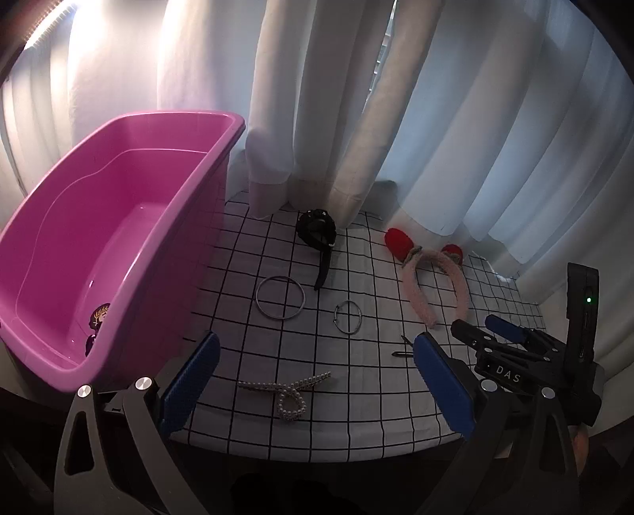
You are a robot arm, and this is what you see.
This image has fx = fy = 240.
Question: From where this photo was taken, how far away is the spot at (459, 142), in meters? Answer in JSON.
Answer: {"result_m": 0.289}

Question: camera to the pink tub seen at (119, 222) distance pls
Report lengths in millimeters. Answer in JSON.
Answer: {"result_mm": 326}

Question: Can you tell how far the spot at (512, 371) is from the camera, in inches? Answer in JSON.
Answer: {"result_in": 4.6}

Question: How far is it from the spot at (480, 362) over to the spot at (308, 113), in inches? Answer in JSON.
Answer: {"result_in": 14.6}

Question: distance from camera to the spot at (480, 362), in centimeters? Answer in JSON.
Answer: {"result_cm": 14.1}

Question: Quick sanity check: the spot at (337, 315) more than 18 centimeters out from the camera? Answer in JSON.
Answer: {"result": true}

